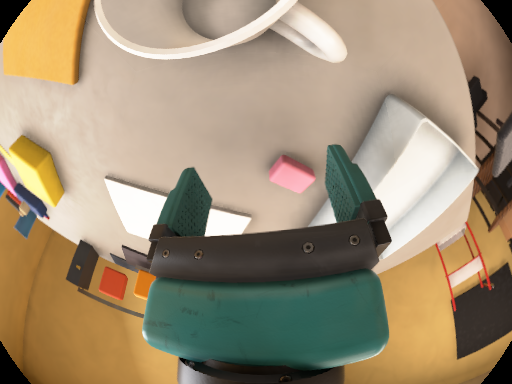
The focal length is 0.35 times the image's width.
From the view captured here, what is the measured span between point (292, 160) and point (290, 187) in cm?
3.1

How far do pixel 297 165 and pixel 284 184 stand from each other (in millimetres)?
26

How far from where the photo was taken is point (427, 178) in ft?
0.628

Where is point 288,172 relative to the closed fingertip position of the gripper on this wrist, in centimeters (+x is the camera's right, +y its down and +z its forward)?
(2.8, -0.7, 4.7)

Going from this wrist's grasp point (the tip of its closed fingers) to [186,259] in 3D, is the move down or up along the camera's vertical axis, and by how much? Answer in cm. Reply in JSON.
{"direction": "down", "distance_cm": 4.1}

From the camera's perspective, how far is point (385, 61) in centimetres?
9.7

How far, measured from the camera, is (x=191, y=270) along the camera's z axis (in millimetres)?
63

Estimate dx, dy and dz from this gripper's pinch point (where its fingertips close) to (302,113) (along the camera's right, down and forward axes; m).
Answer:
(0.038, -0.059, 0.017)

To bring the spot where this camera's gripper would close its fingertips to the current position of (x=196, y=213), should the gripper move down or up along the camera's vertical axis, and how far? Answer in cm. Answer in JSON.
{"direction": "down", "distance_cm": 2.8}

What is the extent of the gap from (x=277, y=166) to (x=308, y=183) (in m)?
0.040

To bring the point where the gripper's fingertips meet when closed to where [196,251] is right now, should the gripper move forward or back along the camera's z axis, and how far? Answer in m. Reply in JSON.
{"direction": "back", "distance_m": 0.062}

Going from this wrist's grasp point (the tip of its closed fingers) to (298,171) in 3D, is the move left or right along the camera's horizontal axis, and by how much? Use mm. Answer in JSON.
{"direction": "right", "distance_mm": 39}

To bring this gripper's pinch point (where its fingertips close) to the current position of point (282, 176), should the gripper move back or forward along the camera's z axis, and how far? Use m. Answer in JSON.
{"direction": "forward", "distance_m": 0.052}

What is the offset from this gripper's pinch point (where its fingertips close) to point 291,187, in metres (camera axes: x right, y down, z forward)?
(0.034, 0.008, 0.064)

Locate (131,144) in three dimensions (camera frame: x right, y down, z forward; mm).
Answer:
(-147, -56, 170)

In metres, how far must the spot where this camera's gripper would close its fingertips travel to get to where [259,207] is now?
0.126

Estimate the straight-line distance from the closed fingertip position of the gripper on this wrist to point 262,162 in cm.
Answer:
6.5

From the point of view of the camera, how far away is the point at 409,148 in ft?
0.520

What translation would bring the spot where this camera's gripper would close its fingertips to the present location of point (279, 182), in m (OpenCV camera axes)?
(0.020, 0.003, 0.058)

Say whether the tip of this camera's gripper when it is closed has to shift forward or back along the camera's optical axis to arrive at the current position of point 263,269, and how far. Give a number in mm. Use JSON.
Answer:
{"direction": "back", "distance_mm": 72}
